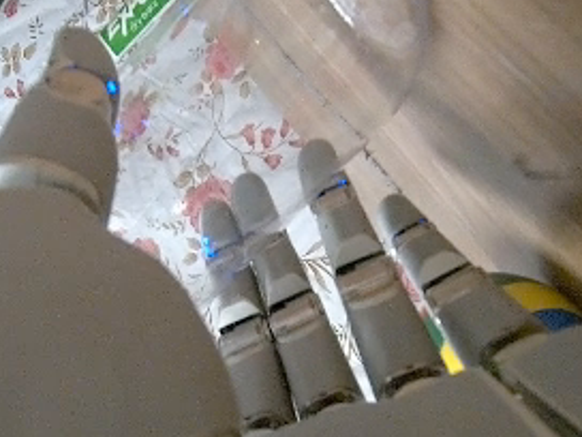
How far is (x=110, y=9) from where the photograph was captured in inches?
28.80

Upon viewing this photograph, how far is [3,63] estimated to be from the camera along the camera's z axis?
2.481ft

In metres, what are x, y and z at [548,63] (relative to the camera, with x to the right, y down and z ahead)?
(0.051, -0.027, 0.108)

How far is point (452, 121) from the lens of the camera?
6.73 inches

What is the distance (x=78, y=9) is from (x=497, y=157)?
29.78 inches

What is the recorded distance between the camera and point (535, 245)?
17.8 centimetres

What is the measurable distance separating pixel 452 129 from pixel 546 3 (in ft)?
0.255

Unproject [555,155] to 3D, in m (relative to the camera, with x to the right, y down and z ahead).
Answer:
(0.064, -0.013, 0.128)

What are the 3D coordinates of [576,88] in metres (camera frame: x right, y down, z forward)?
(0.056, -0.022, 0.106)

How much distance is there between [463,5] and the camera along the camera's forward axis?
122 millimetres

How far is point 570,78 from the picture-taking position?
0.346ft

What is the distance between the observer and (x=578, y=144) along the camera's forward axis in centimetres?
11.7

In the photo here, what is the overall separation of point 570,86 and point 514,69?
0.015 metres

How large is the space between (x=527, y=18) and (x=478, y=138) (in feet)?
0.191

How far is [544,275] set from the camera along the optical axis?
0.191 m

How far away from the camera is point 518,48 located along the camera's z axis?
11.4 centimetres
